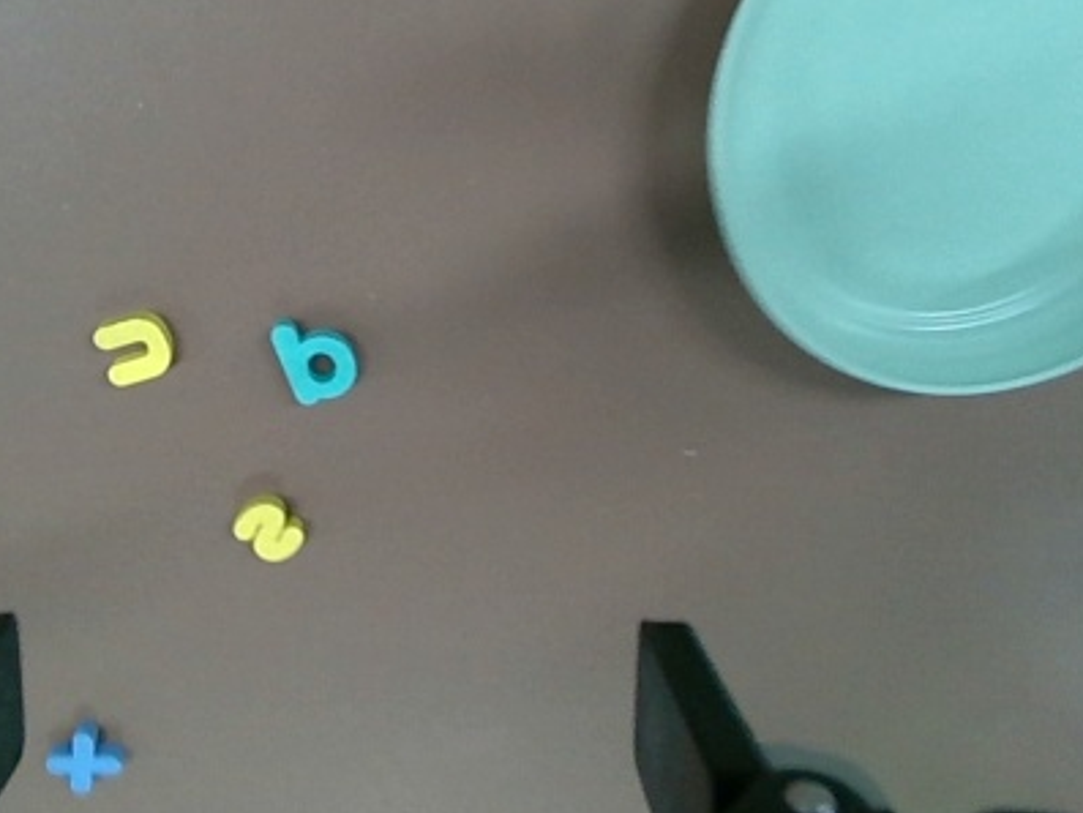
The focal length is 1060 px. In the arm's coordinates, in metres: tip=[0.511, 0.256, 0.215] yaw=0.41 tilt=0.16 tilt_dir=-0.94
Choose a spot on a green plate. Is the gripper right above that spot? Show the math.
Green plate: at (1002, 88)
Spot straight below the gripper: (349, 265)
Gap right in the picture: about 0.227 m
Gap up in the picture: about 0.061 m
Picture right, in the arm's axes = (cos(yaw), sin(yaw)) = (cos(0.41), sin(0.41)) = (0.917, 0.399)
Picture up, in the arm's axes = (-sin(yaw), cos(yaw)) = (-0.399, 0.917)
Move = gap right * picture right + gap up * picture up = 0.227 * (0.917, 0.399) + 0.061 * (-0.399, 0.917) = (0.184, 0.147) m
Target = tip + move = (0.511, 0.256) + (0.184, 0.147) = (0.695, 0.403) m
Distance to move = sqrt(0.184^2 + 0.147^2) = 0.236 m
Lined up (within 0.02 m)? 0.236 >= 0.02, so no
